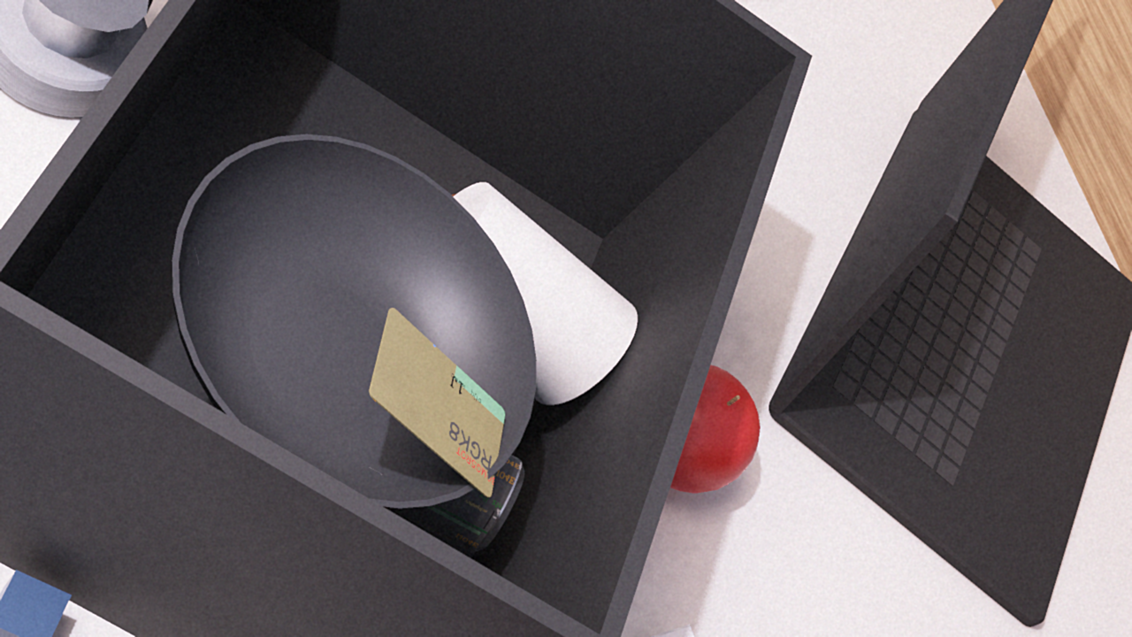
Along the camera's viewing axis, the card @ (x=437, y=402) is 75.1 cm out.
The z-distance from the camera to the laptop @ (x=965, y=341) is 120.0 cm.
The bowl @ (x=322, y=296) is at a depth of 80.6 cm.
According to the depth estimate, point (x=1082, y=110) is 137.1 cm from the camera.
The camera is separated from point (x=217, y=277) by 76.6 cm.
